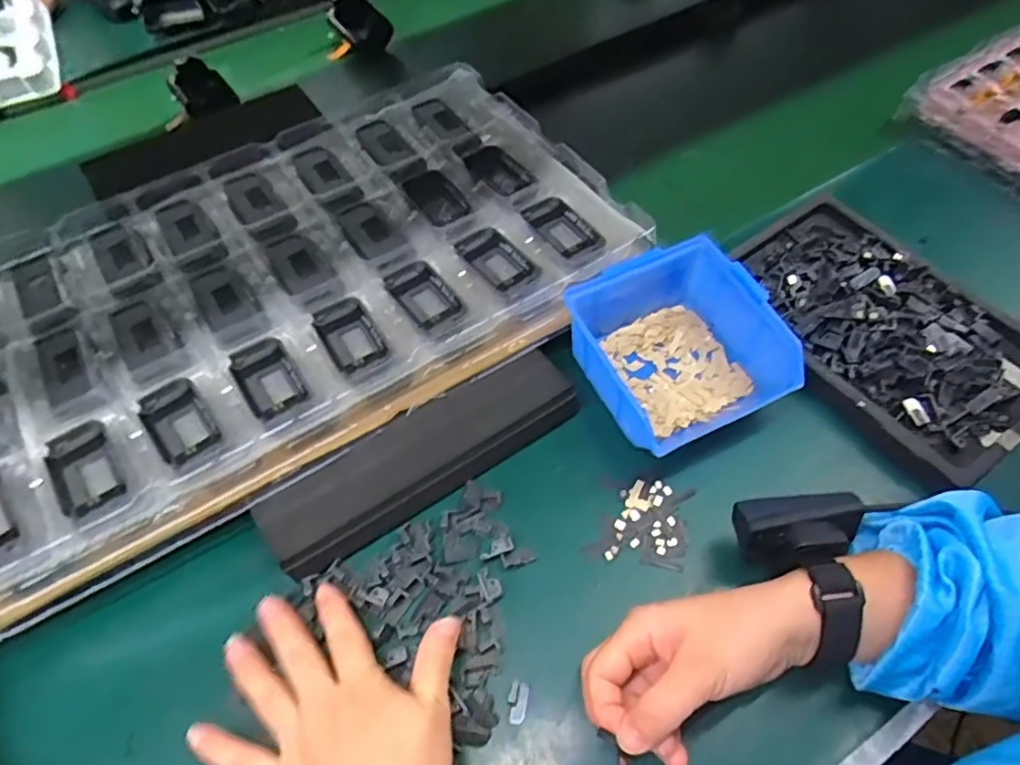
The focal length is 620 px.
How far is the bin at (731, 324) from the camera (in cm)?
44.6
